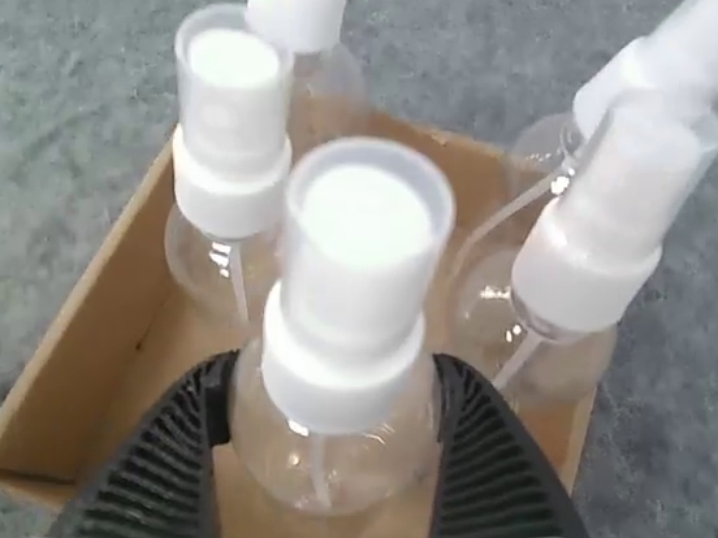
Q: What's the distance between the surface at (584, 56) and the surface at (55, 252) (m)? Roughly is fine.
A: 0.27 meters
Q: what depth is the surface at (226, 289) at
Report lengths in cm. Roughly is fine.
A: 15 centimeters
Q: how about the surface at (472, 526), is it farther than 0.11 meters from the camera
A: no
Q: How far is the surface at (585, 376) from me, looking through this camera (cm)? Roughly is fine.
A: 14 centimeters
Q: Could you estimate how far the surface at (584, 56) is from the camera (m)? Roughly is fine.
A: 0.31 meters
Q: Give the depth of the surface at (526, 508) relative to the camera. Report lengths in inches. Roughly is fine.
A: 4 inches
